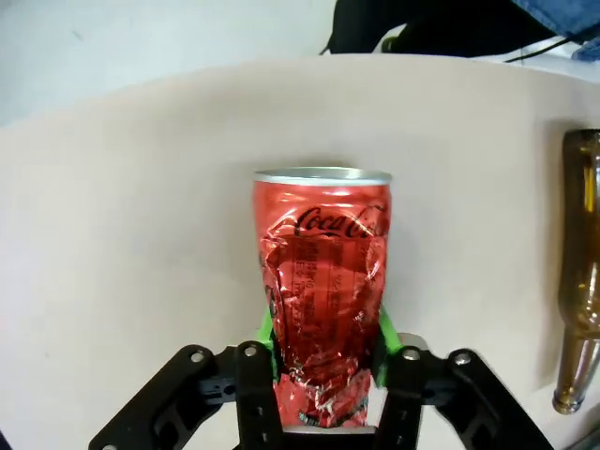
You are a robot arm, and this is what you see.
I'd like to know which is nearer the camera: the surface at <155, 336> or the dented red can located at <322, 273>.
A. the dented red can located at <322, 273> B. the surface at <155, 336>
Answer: A
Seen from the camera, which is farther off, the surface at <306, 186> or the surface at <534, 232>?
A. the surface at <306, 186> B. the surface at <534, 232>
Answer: B
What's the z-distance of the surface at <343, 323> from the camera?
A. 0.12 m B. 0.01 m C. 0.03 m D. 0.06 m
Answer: A
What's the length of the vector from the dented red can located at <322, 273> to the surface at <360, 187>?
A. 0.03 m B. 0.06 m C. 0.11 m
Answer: A
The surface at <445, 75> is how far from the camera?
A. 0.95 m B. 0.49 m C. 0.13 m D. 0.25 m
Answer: C
